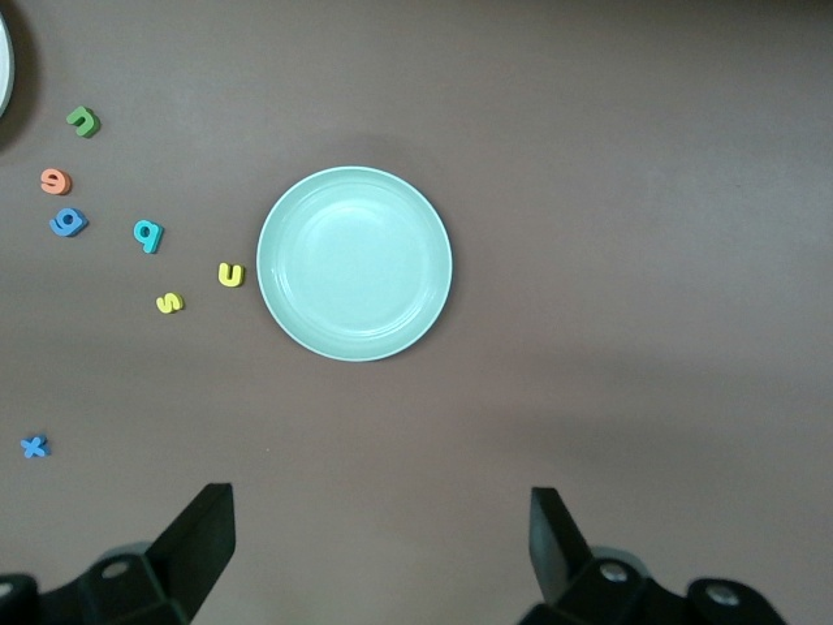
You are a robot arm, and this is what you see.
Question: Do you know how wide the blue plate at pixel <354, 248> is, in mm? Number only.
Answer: 198

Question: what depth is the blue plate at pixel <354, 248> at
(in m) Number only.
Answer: 0.529

